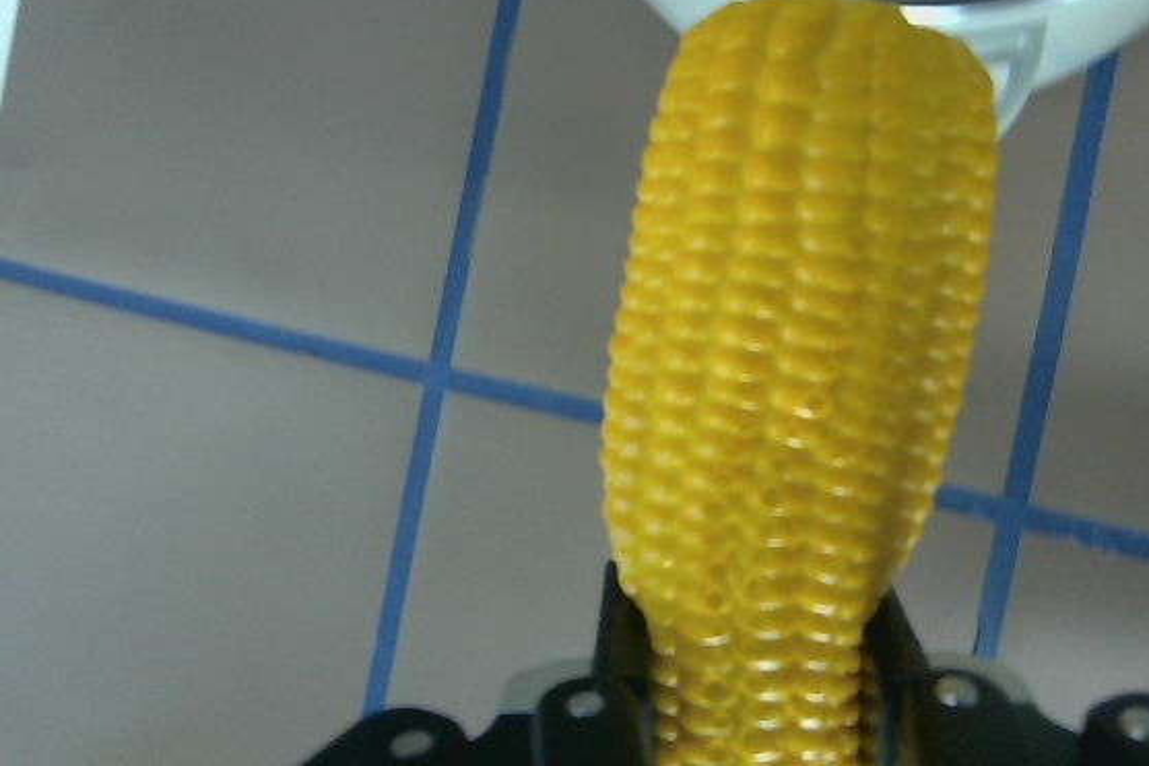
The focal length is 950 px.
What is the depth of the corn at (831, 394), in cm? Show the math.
Actual size ≈ 5.0 cm
Endpoints: (611, 355), (954, 416)
Apparent size = √((954 − 611)² + (416 − 355)²) = 348 px
Distance = focal length × actual size ÷ apparent size = 950 × 5.0 ÷ 348 = 13.6 cm
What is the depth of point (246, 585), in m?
0.408
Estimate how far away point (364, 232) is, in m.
0.401
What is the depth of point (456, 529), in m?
0.394
